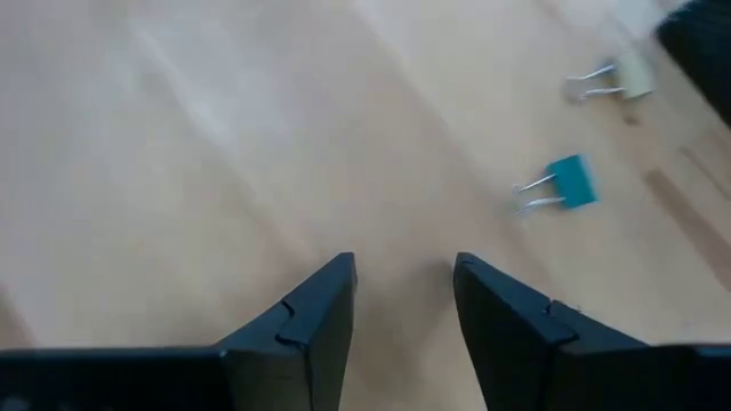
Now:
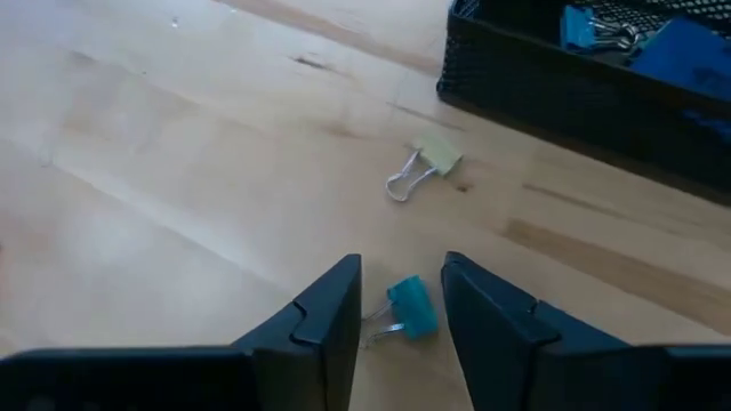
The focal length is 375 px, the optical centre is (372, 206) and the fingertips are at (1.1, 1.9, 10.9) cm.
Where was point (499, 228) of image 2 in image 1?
[644, 172]
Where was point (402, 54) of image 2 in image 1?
out of view
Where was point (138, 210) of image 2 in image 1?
out of view
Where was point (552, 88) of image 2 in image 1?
out of view
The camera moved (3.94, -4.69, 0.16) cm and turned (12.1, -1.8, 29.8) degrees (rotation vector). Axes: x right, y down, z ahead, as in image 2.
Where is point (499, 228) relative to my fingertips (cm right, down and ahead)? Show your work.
Same point in image 1: (644, 172)
Lens distortion: small
Without the rotation = (644, 172) rotated by (-12.1, 1.8, -29.8) degrees = (619, 116)
Shift in x = 619 − 499 = 120 px
Pixels from centre = 619 − 372 = 247 px
Depth = (focal length × move right − pixels from centre × move ahead) / shift = (375 × 3.94 − 247 × 0.16) / 120 = (1477.5 − 39.52) / 120 = 1437.98 / 120 = 12.0 cm
Right of the camera = (x − centre x) × depth / focal length = (499 − 372) × 12.0 / 375 = 4.1 cm
Down from the camera = (y − centre y) × depth / focal length = (228 − 206) × 12.0 / 375 = 0.7 cm
From the fingertips = (right, down, depth) − fingertips = (4.1, 0.7, 12.0) − (1.1, 1.9, 10.9) = (3.0, -1.2, 1.1) cm
Is that point where the fingertips would close? maybe
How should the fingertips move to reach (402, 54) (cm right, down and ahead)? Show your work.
Same point in image 1: out of view, so can't triangulate
Depth by eye ≈ 13.1 cm
Right of the camera = (x − centre x) × depth / focal length = (402 − 372) × 13.1 / 375 = 1.0 cm
Down from the camera = (y − centre y) × depth / focal length = (54 − 206) × 13.1 / 375 = -5.3 cm
From the fingertips = (right, down, depth) − fingertips = (1.0, -5.3, 13.1) − (1.1, 1.9, 10.9) = (-0.1, -7.2, 2.2) cm
Is that point where the fingertips would close? no
